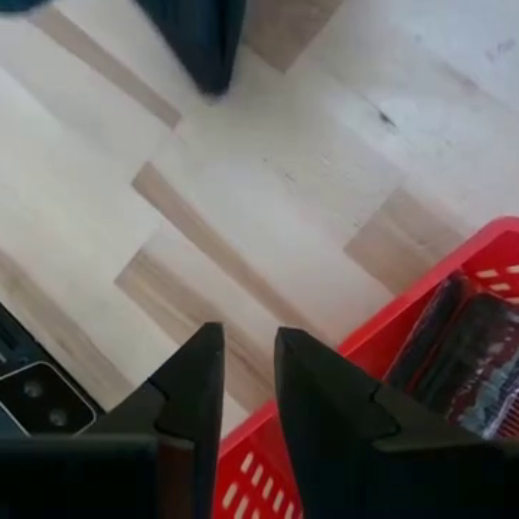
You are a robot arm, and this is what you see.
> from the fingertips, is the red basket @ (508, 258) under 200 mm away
Yes.
